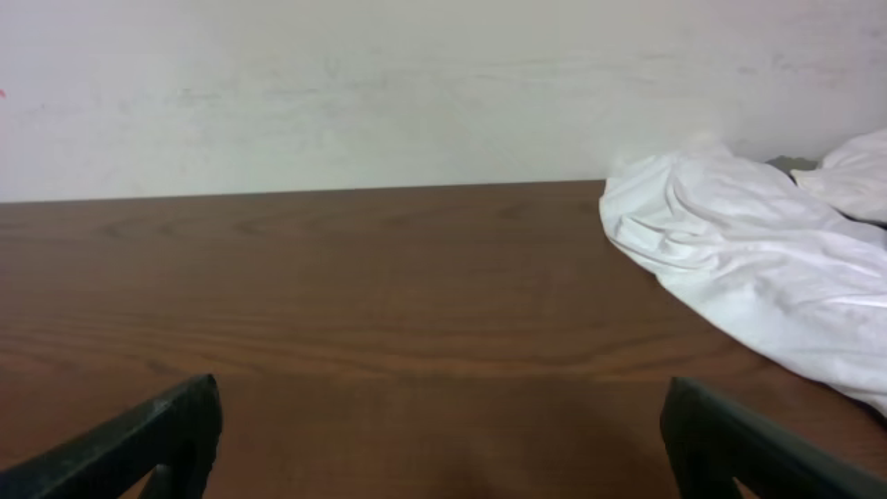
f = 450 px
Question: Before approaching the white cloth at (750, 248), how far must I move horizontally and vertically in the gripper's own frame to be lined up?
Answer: right by 26.2 cm; down by 8.7 cm

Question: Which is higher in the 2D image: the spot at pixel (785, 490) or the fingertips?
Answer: the fingertips

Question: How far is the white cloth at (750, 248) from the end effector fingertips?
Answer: 38.9 cm

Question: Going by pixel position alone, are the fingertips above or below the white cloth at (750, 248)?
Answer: below

